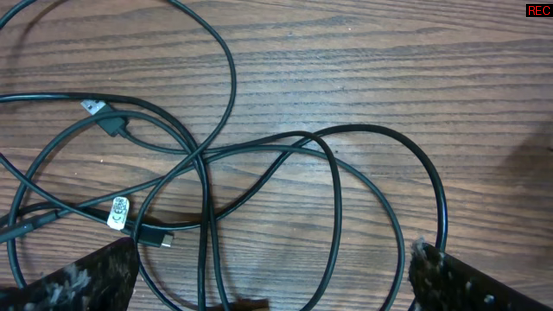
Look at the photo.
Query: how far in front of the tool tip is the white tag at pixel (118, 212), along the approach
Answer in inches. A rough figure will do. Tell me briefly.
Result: 3 inches along the approach axis.
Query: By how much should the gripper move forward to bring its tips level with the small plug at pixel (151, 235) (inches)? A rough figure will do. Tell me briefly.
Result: Still 3 inches.
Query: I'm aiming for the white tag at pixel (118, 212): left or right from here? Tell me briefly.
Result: Looks like left.
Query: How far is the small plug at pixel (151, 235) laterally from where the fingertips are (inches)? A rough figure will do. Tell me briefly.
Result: For the small plug at pixel (151, 235): 3 inches to the left.
